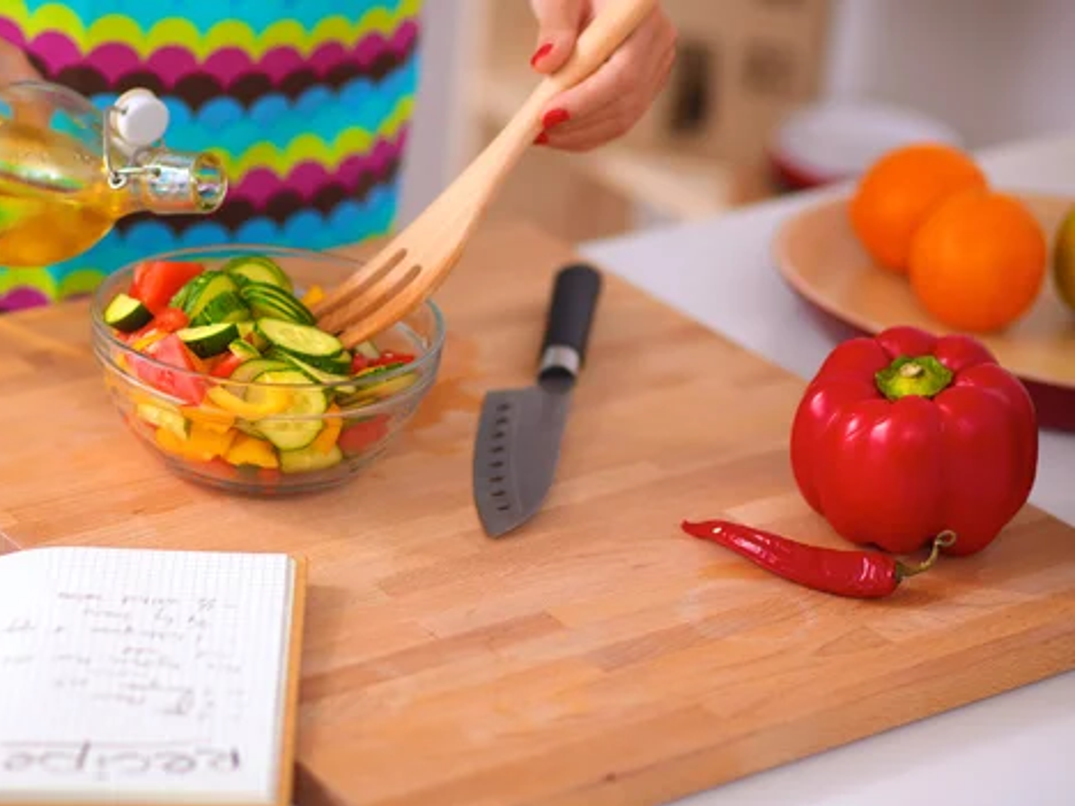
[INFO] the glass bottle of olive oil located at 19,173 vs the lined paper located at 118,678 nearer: The lined paper.
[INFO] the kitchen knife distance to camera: 122.6cm.
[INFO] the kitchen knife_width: 3.7cm.
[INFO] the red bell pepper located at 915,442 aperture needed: 9.4cm.
